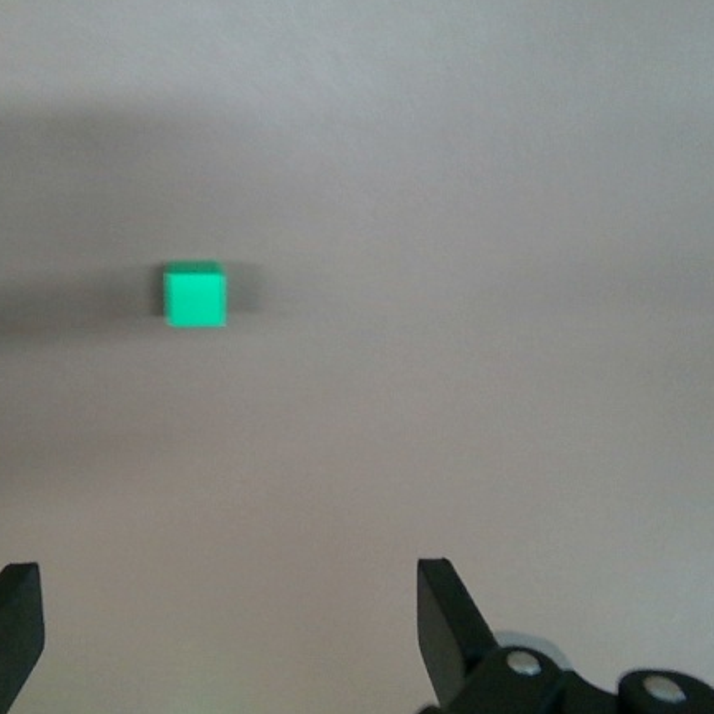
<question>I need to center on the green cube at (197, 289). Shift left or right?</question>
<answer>left</answer>
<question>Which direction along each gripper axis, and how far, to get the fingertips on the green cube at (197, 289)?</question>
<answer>3.6 cm left, 6.1 cm up and 26.0 cm forward.</answer>
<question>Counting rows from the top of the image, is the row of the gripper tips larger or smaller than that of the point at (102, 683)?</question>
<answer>Smaller.</answer>
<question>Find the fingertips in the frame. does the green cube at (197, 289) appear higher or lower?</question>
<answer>Higher.</answer>
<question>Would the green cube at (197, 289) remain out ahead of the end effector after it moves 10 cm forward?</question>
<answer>Yes.</answer>
